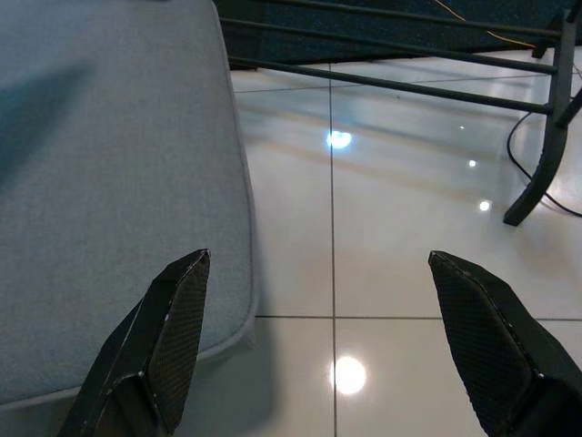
which is nearer, the point at (287, 301) or the point at (211, 98) the point at (211, 98)
Between the point at (397, 130) and the point at (195, 126), how far is it? around 59.0 centimeters
The point at (195, 126) farther than the point at (177, 360) by? around 29.6 centimeters
Which one is more distant from the lens: the point at (397, 130) or the point at (489, 390)? the point at (397, 130)
camera to the point at (355, 105) distance pls around 89.7 centimeters
What is the direct line distance between the point at (355, 105) and the point at (489, 390)? around 87.9 centimeters
Please compute the straight-line distance between the point at (177, 360) and the point at (211, 98). around 36.6 centimeters
